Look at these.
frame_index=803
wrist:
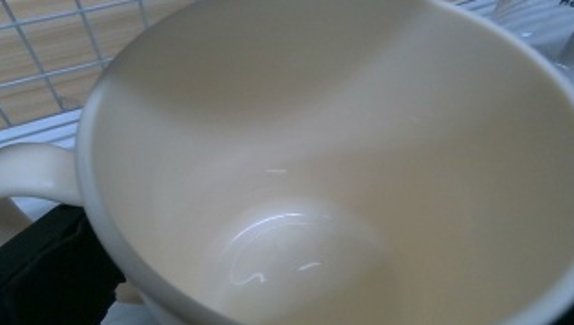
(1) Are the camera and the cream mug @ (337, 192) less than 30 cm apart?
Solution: Yes
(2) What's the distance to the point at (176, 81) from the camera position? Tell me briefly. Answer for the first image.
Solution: Estimated at 8.8 cm.
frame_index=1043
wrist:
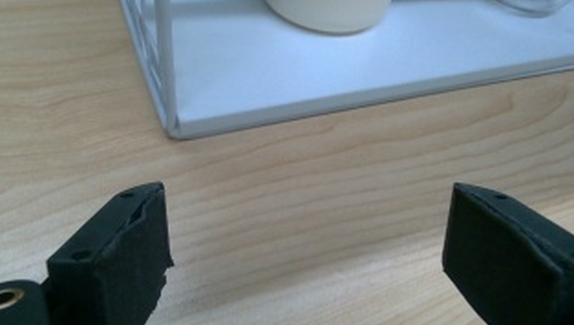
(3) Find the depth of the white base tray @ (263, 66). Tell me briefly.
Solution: Somewhere near 21.8 cm.
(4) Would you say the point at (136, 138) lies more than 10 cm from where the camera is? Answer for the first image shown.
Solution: No
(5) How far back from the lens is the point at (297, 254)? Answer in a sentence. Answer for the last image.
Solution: The camera is 16.5 cm from the point at (297, 254).
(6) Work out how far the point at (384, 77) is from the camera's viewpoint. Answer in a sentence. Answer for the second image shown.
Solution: I'd estimate 23.0 cm.
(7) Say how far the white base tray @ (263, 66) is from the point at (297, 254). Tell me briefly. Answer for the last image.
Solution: 10.6 cm or so.
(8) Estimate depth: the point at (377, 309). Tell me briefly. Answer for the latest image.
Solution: Maybe 15.7 cm.
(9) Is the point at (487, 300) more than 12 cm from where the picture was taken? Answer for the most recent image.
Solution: No
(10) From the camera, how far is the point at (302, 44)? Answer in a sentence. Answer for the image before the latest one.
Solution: The point at (302, 44) sits about 9.9 cm away.
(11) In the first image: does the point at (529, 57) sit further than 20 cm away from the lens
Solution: No
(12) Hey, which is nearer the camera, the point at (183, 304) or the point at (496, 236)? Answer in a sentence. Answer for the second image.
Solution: The nearer one is the point at (496, 236).
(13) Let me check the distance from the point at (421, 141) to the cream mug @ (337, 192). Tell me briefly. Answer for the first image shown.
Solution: Approximately 3.5 cm.
